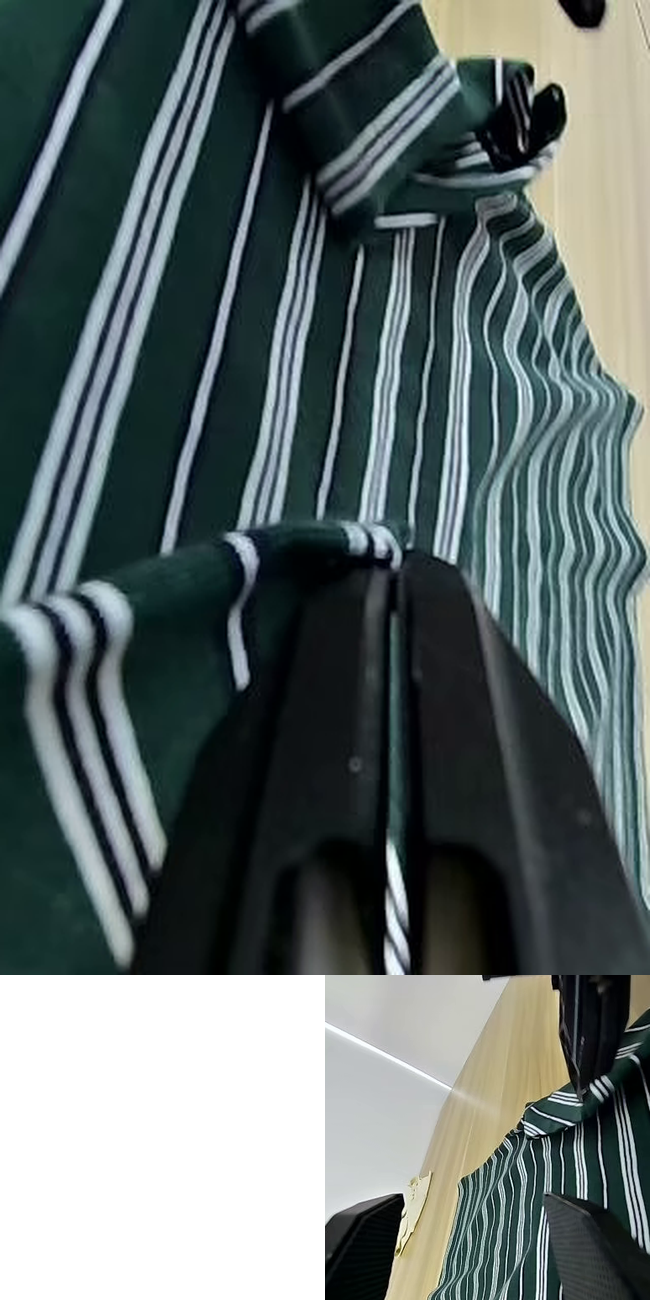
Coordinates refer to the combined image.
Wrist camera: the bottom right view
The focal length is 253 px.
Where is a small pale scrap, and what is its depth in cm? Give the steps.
Pixel: (413, 1204)
Endpoints: (403, 1251), (420, 1176)
Size in pixels = √((420 - 403)² + (1251 - 1176)²) = 77 px
Physical size ≈ 22.2 cm
Distance = focal length · physical size / size in pixels = 253 · 22.2 / 77 = 72.9 cm
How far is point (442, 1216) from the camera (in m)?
0.469
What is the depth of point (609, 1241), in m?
0.063
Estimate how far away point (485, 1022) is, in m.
0.761
